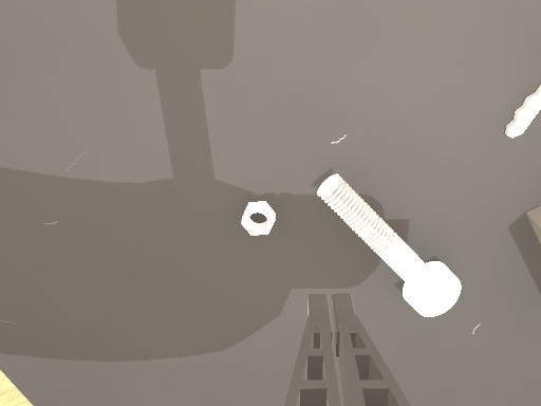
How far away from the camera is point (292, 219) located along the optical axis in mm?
213

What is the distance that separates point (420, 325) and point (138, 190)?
14.6 centimetres

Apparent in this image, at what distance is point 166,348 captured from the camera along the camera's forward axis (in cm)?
24.8

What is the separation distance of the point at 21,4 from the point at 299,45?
10.5 centimetres

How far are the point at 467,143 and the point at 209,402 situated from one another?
0.609 ft

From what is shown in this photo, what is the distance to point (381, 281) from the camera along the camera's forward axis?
0.736ft

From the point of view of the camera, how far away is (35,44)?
0.613 feet

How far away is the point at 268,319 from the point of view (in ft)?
0.777

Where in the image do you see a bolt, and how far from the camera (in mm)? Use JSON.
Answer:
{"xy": [422, 280], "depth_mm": 203}

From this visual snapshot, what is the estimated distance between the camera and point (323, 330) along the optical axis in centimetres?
11.1

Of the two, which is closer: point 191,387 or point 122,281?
point 122,281

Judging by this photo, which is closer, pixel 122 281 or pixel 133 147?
pixel 133 147

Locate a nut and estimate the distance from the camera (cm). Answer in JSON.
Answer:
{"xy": [255, 226], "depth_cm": 21.1}

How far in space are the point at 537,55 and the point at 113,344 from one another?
23.0 cm

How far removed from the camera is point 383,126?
0.635ft

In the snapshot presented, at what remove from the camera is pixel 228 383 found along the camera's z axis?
0.256 meters

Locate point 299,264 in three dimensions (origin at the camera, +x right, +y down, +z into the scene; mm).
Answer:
(13, 28, 223)

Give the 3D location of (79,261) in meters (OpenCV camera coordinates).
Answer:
(-0.090, 0.028, 0.228)

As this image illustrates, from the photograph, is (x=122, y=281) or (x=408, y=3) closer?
(x=408, y=3)
